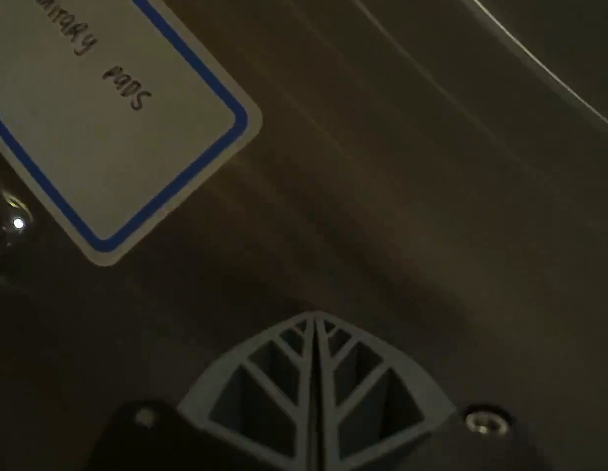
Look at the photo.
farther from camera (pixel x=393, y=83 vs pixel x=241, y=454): Pixel x=393, y=83
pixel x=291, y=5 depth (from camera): 14.6cm
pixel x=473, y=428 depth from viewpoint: 7.4cm
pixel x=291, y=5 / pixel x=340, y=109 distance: 3.7cm
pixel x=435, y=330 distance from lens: 16.0cm
